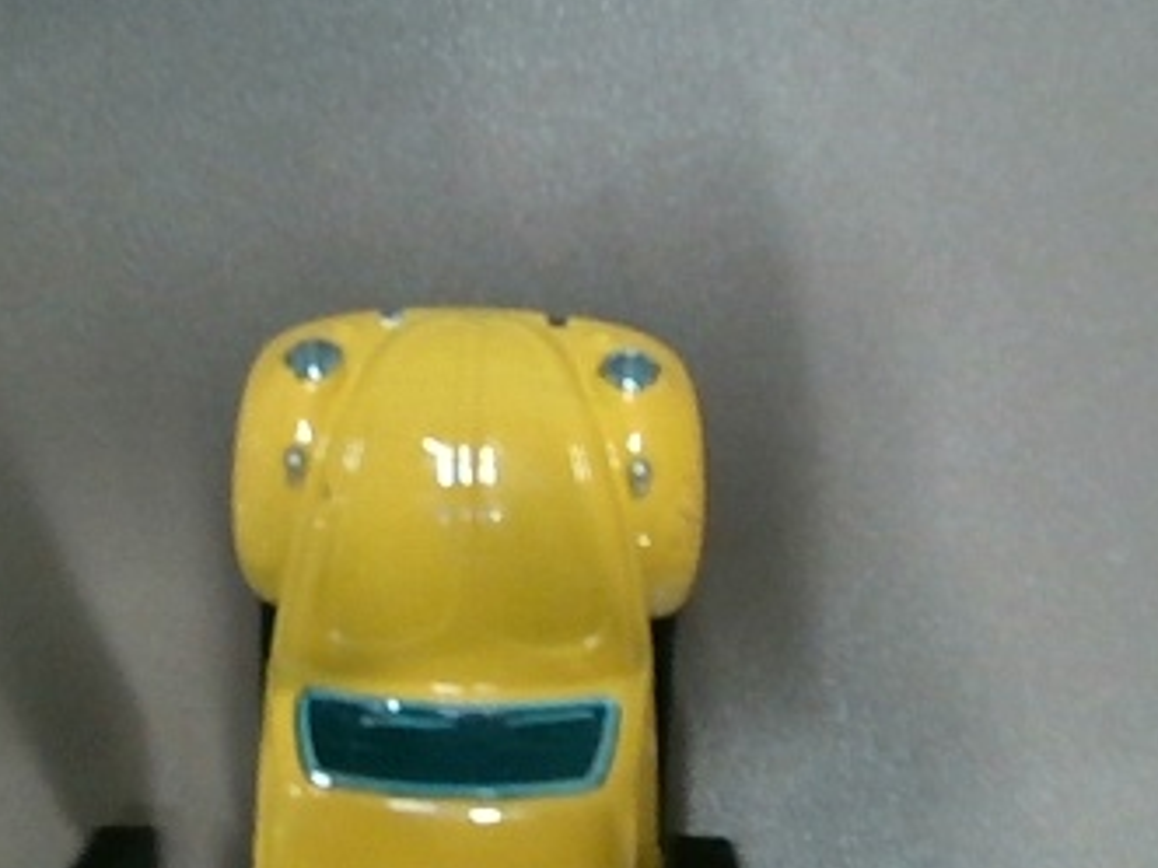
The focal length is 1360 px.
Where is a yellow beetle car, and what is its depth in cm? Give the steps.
Location: (460, 789)
Edge pixels: (260, 775), (655, 775)
Apparent span = 655 − 260 = 395 px
Actual span ≈ 3.8 cm
Distance = focal length × actual span / apparent span = 1360 × 3.8 / 395 = 13.1 cm
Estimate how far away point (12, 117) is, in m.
0.146
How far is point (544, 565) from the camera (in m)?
0.131
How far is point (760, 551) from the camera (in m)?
0.155
